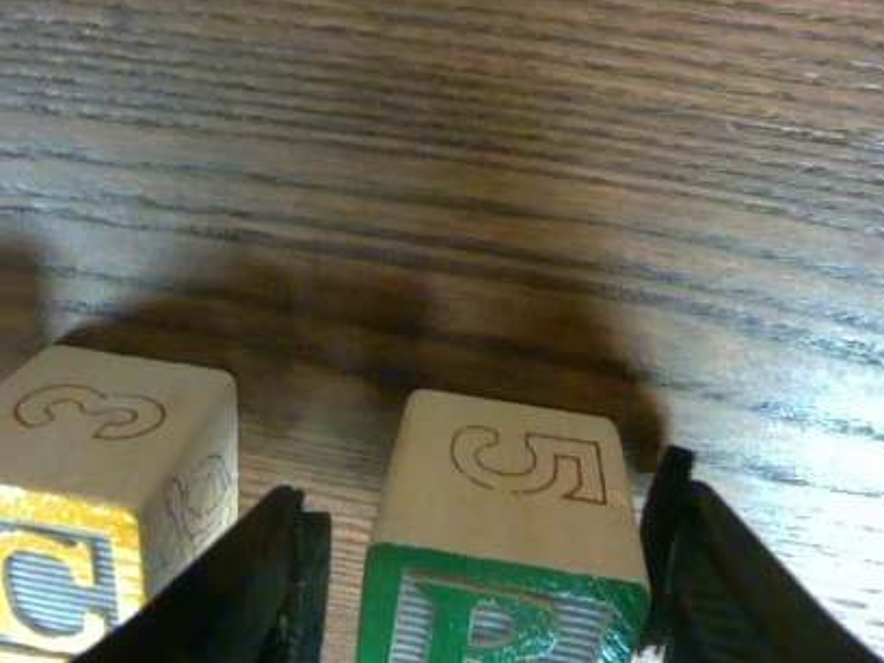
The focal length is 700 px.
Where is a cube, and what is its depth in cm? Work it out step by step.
Position in the image: (504, 569)
Edges: (377, 526), (634, 526)
Size in pixels = 634 − 377 = 257 px
True size ≈ 2.9 cm
Distance from the camera = focal length × true size ÷ size in pixels = 700 × 2.9 ÷ 257 = 7.9 cm
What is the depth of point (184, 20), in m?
0.086
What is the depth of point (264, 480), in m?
0.110
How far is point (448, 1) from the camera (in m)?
0.083
